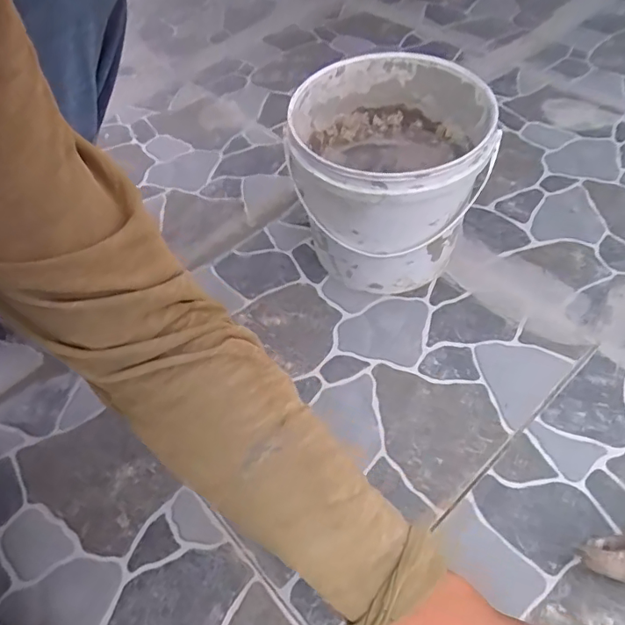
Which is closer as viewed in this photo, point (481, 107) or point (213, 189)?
point (481, 107)

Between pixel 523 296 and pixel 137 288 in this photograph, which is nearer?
pixel 137 288

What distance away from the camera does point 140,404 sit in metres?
0.32

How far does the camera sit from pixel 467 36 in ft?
2.86

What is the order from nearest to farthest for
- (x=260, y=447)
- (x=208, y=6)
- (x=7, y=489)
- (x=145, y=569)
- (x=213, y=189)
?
(x=260, y=447) < (x=145, y=569) < (x=7, y=489) < (x=213, y=189) < (x=208, y=6)

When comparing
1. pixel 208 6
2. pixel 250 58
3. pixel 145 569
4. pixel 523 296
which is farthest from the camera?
pixel 208 6

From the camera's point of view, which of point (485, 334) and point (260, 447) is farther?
point (485, 334)

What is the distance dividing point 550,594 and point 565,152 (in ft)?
1.95

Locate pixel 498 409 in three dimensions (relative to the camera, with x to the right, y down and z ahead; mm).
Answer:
(181, 95, 506)

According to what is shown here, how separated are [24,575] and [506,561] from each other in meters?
0.41

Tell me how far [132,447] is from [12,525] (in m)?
0.12

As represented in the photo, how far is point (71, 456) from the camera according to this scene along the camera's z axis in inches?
20.27

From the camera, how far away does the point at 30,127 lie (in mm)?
220

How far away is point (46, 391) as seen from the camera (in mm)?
559

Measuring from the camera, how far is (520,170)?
713mm

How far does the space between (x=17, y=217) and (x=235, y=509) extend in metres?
0.20

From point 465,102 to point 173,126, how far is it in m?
0.48

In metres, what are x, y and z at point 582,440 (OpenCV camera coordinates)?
(0.253, 0.120, 0.487)

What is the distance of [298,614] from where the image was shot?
418mm

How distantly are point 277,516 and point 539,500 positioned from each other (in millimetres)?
272

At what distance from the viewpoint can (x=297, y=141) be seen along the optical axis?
47.9 cm

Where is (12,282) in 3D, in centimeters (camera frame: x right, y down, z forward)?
(-13.7, -1.4, 23.7)

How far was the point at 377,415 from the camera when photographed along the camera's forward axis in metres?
0.51
